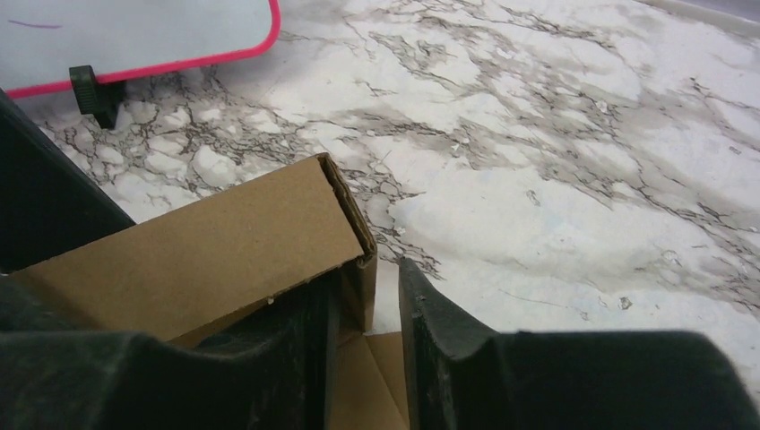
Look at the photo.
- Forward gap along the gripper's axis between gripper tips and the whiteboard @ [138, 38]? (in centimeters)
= 18
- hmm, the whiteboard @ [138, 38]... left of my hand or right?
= left
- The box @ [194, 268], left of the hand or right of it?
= left
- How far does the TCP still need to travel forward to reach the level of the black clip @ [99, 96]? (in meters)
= 0.15
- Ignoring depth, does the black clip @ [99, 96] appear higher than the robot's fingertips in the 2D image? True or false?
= true
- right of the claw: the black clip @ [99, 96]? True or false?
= false
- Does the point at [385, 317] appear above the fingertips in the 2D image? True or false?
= false
